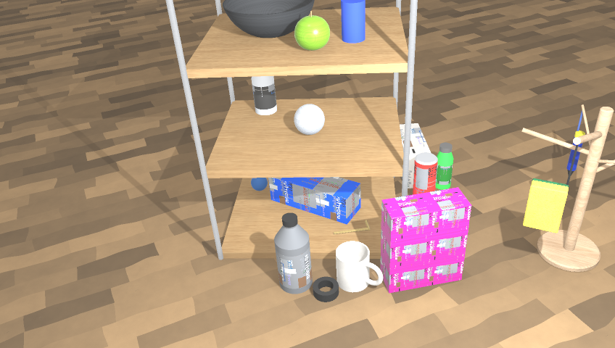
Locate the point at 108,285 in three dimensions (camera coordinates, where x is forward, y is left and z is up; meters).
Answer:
(1.168, 0.430, -0.240)

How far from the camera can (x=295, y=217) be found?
1046 millimetres

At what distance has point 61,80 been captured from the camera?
7.018ft

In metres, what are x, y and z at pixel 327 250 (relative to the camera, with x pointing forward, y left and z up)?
(1.193, -0.044, -0.169)

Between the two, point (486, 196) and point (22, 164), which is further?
point (22, 164)

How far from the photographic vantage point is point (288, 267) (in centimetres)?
107.5

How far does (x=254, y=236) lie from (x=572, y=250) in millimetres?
692

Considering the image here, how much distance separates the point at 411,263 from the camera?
3.492ft

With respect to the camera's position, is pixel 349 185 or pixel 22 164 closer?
pixel 349 185

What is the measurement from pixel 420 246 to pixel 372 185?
0.36m

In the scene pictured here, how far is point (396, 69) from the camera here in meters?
0.94

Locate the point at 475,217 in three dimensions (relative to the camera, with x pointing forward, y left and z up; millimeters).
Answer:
(1282, -398, -104)

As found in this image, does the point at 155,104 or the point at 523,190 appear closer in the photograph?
the point at 523,190

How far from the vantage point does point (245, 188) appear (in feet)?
4.62

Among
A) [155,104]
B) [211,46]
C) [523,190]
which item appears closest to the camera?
[211,46]

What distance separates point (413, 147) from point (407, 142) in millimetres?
371

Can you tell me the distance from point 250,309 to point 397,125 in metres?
0.50

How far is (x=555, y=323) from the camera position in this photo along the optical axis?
1.01m

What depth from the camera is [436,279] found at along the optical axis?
1103 millimetres

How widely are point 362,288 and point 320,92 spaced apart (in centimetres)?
95.3

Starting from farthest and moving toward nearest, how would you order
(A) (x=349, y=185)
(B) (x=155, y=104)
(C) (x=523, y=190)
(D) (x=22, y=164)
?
(B) (x=155, y=104)
(D) (x=22, y=164)
(C) (x=523, y=190)
(A) (x=349, y=185)

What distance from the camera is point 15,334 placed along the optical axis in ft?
3.51

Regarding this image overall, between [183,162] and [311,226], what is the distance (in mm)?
506
